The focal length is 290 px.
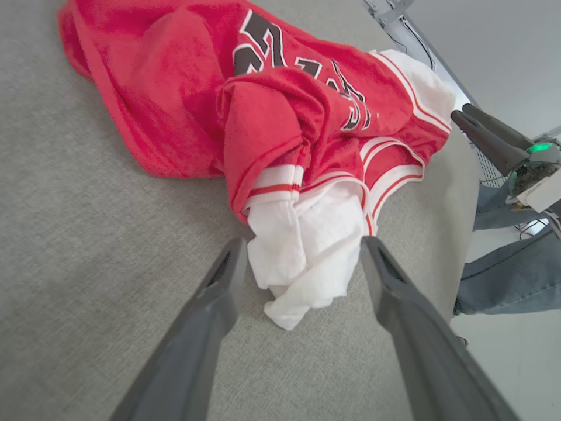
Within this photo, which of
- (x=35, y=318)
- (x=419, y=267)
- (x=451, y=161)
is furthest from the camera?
(x=451, y=161)

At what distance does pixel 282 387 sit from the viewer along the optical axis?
0.596 feet

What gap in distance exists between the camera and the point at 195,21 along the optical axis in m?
0.190

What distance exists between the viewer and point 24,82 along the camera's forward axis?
0.572ft

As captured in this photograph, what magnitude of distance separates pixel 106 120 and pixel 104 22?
6.4 cm

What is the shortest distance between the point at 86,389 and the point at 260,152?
0.141 metres

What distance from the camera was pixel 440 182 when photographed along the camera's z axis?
351 millimetres

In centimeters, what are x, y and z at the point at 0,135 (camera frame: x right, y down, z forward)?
(-15.2, -4.1, 16.1)

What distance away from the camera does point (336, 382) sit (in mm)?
202

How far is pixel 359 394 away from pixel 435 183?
0.257m

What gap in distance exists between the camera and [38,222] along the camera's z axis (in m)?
0.155

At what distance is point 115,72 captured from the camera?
0.591ft

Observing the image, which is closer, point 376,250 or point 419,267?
point 376,250

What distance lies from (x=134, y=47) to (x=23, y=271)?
0.145 m

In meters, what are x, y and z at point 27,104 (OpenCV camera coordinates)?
(-0.147, -0.061, 0.171)

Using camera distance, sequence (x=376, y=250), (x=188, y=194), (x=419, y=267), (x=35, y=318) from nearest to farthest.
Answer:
1. (x=376, y=250)
2. (x=35, y=318)
3. (x=188, y=194)
4. (x=419, y=267)

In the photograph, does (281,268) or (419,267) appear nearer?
(281,268)

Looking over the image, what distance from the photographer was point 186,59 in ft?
0.607

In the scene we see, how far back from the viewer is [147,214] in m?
0.178

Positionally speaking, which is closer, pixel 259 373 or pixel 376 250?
pixel 376 250

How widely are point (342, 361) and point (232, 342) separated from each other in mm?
87

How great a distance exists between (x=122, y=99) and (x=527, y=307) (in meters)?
0.869

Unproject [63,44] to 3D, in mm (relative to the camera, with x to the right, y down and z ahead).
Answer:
(-137, -105, 184)
